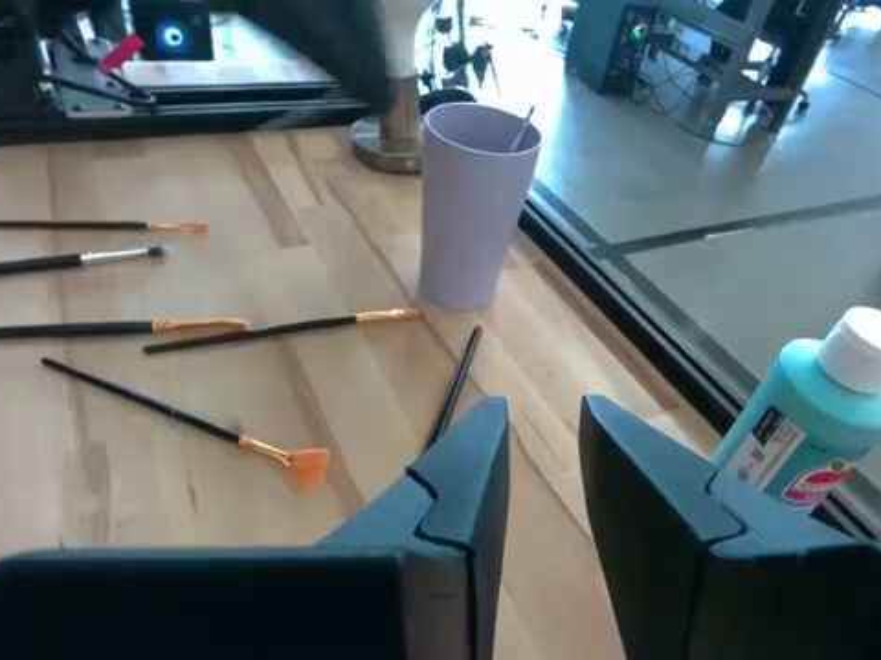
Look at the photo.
[request] To line up with the lilac cup, should the gripper sidestep left or right?
[reply] left
[request] what's the camera-frame offset from the lilac cup located at (x=472, y=208) to the thin brush located at (x=454, y=384) (left/right, up/down, forward/back)?
[reply] left 12 mm, down 112 mm, forward 0 mm
